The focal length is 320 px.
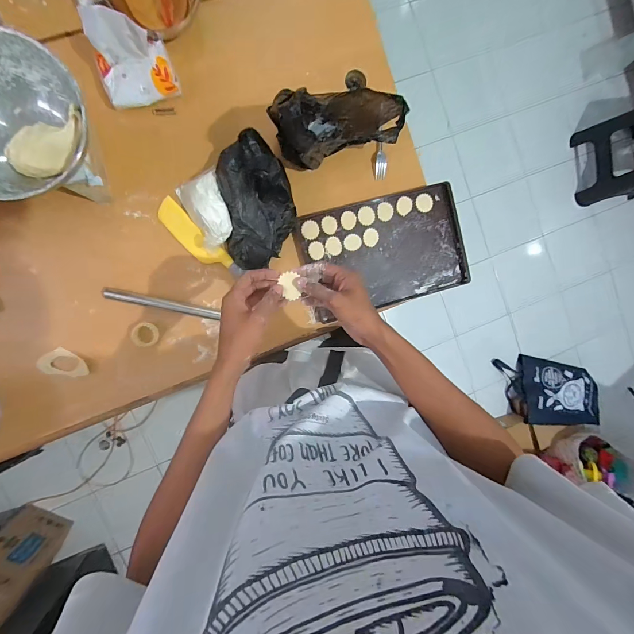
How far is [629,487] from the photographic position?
153.5 centimetres

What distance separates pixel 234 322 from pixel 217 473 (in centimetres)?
18.1

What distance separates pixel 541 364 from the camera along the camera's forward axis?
159.5cm

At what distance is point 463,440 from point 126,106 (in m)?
0.840

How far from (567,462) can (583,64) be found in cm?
179.0

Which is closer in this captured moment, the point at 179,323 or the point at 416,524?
the point at 416,524

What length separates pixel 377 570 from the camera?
8.97 inches

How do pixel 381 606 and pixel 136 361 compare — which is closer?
pixel 381 606

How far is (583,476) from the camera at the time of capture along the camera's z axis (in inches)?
58.01

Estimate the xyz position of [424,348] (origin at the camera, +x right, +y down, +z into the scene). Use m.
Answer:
(0.546, 0.162, 1.642)

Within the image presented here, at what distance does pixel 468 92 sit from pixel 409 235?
4.150 feet

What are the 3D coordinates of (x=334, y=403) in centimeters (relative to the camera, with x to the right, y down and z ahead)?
(2.2, 11.0, 41.1)

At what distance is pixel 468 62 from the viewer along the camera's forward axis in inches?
58.49

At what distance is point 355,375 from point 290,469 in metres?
0.199

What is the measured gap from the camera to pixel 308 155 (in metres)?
0.615

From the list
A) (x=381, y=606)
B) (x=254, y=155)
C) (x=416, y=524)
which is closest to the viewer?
(x=381, y=606)

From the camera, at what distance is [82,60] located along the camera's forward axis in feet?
2.134

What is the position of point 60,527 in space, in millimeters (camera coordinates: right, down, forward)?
(-1030, 845, 1301)

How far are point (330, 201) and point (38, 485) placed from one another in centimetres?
159.9

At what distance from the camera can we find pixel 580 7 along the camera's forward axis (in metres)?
1.380

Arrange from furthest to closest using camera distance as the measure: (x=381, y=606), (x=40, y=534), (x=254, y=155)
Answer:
(x=40, y=534) > (x=254, y=155) > (x=381, y=606)

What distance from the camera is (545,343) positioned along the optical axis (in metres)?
1.787
